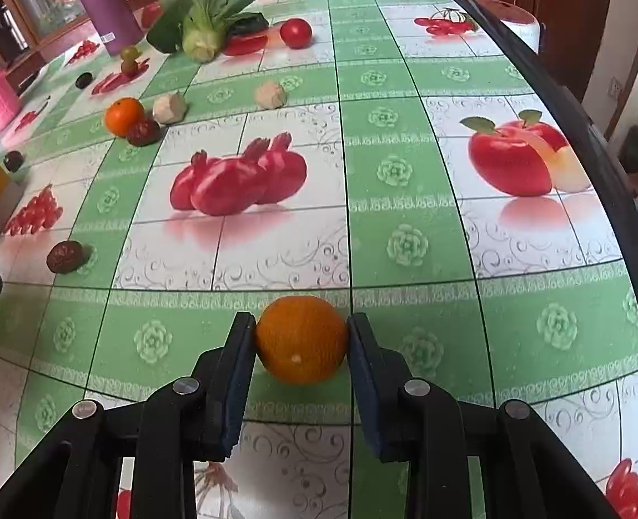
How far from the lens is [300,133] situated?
0.685 ft

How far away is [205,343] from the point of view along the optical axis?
14.8 centimetres

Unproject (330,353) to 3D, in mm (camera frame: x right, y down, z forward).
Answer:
(4, 30, 107)

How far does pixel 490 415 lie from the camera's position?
0.233ft

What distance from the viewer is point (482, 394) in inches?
4.74

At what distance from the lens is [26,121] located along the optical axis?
338 millimetres

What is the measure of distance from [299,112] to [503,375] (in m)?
0.202

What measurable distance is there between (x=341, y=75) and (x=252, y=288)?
0.182 meters

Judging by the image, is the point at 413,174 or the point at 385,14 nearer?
the point at 413,174

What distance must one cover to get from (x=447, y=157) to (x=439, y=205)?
37 mm

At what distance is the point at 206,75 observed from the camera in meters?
0.273

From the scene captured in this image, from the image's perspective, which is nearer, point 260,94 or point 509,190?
point 509,190

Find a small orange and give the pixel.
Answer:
[302,348]

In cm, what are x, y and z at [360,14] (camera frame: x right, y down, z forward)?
(5.1, -26.8, 30.3)

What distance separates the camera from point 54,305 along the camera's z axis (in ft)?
0.555

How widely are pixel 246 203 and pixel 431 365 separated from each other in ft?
0.419

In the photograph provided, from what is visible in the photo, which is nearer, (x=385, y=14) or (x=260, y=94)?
(x=260, y=94)

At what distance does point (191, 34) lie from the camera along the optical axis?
0.883 ft
